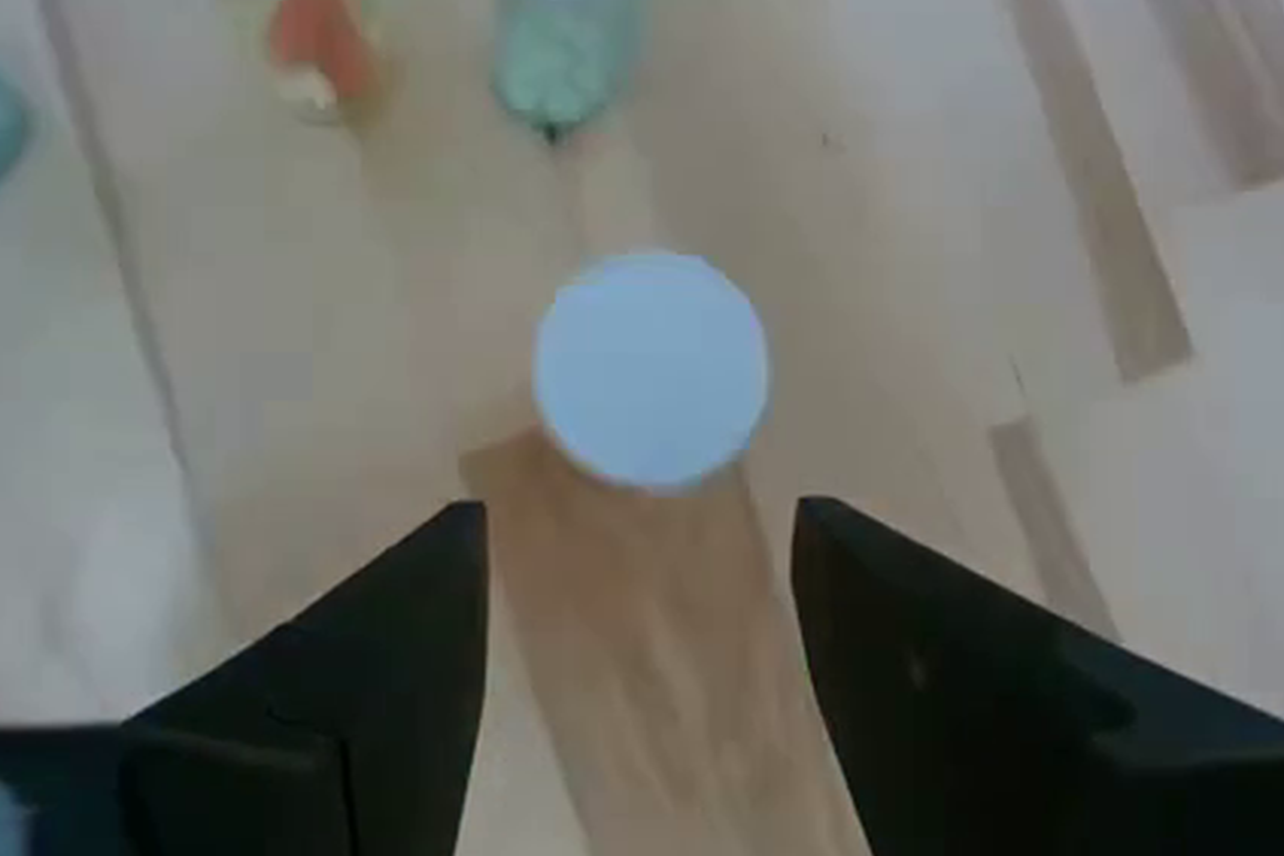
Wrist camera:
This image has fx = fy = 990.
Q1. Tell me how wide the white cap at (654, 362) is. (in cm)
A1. 2.7 centimeters

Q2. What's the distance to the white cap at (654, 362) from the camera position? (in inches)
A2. 4.4 inches

